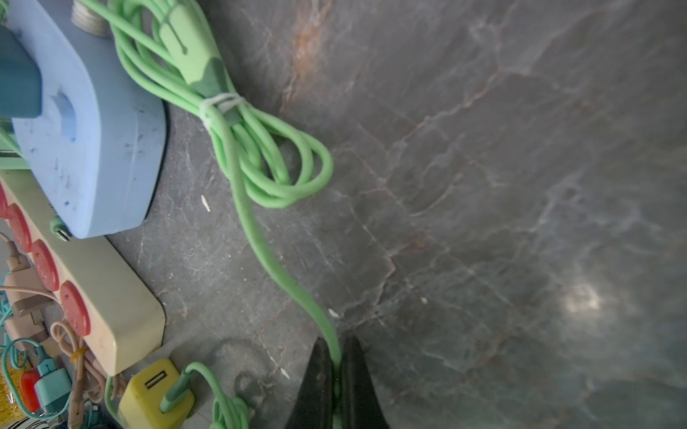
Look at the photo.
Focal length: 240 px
Judging by eye, the beige power strip at (111, 316) is fifteen centimetres from the camera.
Seen from the camera, the yellow charger at (149, 394) lies at a depth of sixteen centimetres.
The camera depth at the blue socket hub at (85, 140) is eleven centimetres.
Measured point to point, the beige power strip at (111, 316) and the yellow charger at (149, 394) are five centimetres apart.
The point at (312, 78) appears at a camera distance of eight centimetres.
